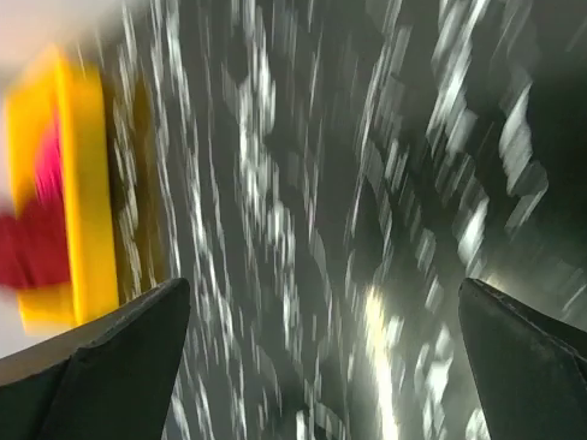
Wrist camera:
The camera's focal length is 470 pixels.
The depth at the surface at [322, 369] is 40.4 cm.
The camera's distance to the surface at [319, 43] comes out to 40.0 cm.
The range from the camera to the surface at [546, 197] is 27.2 cm.
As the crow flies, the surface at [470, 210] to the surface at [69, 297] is 60.0 cm.
